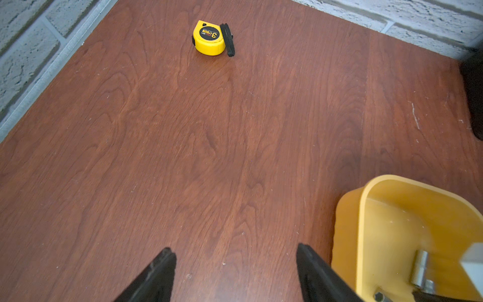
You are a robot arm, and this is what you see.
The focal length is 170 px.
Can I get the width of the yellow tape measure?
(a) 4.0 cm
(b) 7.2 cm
b
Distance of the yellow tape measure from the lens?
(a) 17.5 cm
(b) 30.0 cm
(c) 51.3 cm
b
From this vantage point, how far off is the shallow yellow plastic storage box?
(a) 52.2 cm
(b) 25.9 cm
b
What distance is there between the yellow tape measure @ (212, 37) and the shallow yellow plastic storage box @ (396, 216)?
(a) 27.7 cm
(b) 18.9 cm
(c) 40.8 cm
c
